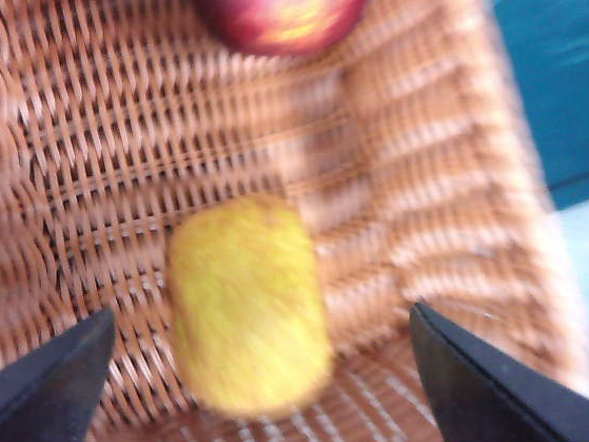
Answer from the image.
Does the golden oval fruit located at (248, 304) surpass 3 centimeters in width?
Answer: yes
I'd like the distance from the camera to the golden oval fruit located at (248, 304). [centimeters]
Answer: About 14.1 centimeters.
